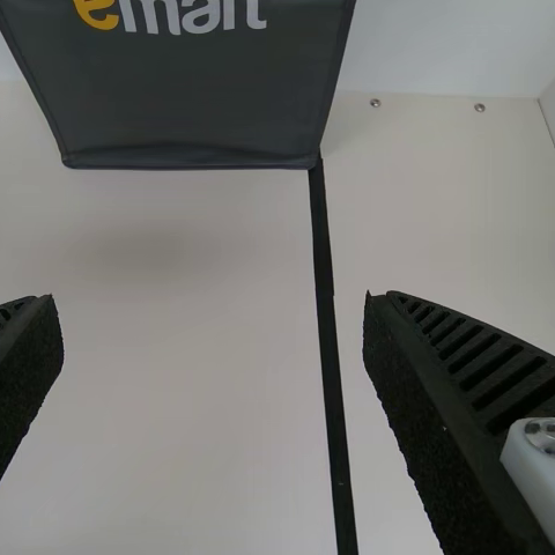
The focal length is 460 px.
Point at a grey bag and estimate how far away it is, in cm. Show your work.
Location: (142, 83)
Endpoints: (29, 84), (334, 84)
Size in the image = 334 - 29 = 305 px
Physical size ≈ 28.8 cm
Depth = focal length * physical size / size in the image = 460 * 28.8 / 305 = 43.4 cm
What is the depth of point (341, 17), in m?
0.367
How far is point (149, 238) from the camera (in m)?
0.491
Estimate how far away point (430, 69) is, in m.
0.567
